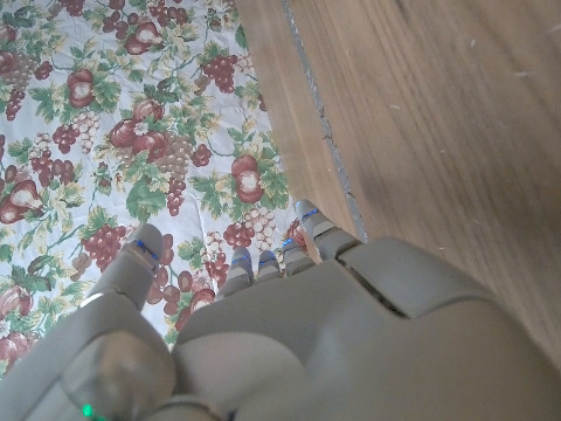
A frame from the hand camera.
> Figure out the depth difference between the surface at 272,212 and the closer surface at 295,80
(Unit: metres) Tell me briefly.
Just about 0.181 m.
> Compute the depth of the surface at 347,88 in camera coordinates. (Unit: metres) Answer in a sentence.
The camera is 0.218 m from the surface at 347,88.
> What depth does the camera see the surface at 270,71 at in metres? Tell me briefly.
Depth: 0.446 m.
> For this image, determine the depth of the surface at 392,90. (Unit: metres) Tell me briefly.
Around 0.168 m.
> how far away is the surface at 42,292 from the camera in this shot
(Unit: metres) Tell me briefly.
Around 0.433 m.
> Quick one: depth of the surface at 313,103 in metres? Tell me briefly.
0.297 m, roughly.
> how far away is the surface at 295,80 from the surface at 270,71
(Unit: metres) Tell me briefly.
Around 0.132 m, point to point.
